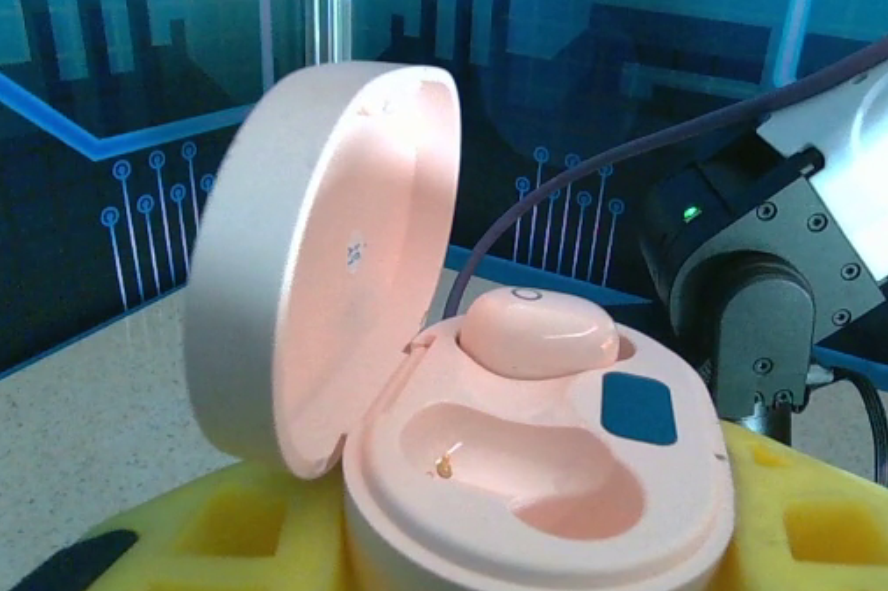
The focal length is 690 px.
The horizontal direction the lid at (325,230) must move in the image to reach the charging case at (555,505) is right.
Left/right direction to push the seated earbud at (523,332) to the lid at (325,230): left.
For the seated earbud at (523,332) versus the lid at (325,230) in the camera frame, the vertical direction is down.
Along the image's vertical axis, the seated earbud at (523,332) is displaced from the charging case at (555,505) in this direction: up.
